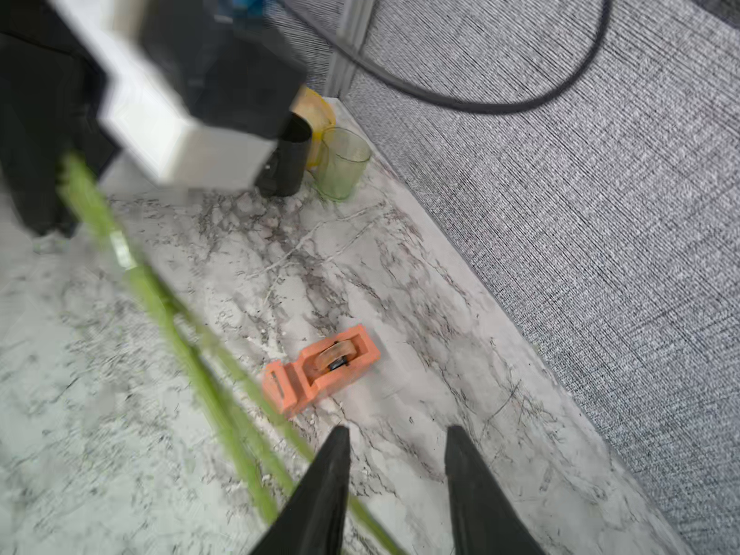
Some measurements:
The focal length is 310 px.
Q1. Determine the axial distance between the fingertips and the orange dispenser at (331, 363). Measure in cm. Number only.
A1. 18.6

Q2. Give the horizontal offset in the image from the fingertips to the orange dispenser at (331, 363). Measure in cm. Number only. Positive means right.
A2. -7.3

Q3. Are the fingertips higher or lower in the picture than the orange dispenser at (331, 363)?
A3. lower

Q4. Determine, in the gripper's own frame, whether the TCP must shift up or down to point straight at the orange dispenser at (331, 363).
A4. down

